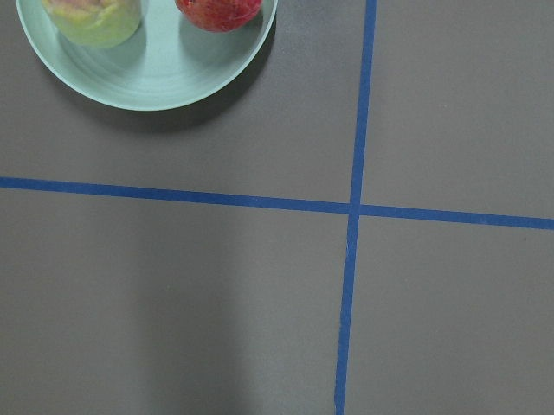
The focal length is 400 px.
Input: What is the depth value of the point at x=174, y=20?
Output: Somewhere near 36.9 cm.
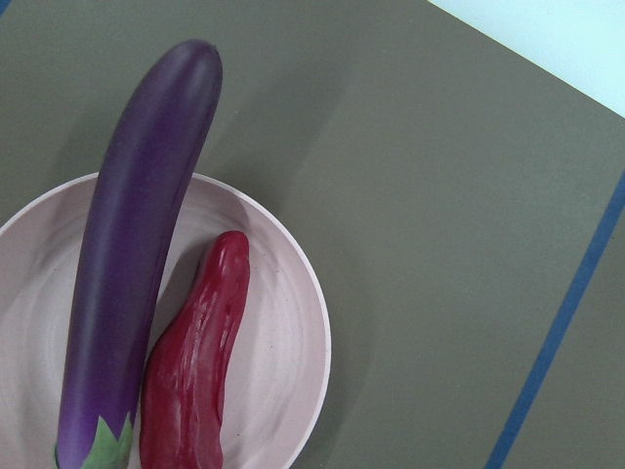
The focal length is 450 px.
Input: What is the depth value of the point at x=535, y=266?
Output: Somewhere near 29.1 cm.
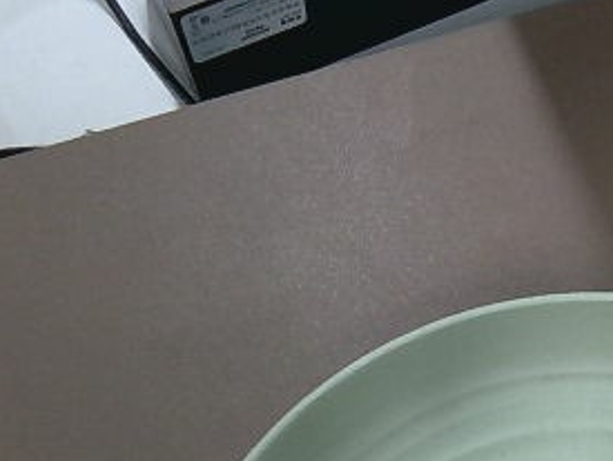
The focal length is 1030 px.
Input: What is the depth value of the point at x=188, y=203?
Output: Somewhere near 33.0 cm.
